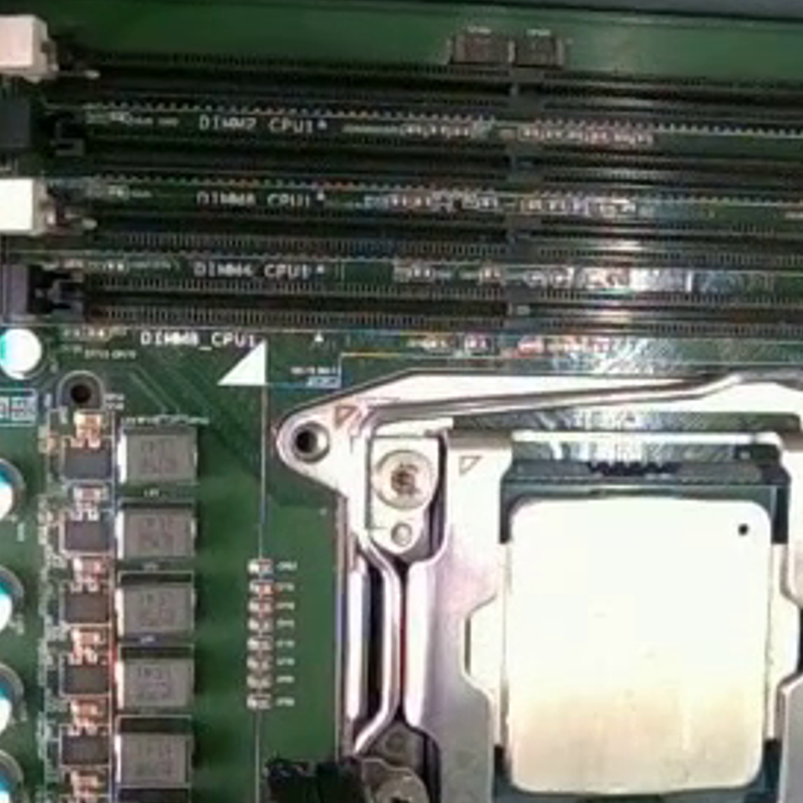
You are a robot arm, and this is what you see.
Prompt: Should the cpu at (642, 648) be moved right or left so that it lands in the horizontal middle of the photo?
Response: left

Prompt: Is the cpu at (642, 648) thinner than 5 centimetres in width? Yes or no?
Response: yes

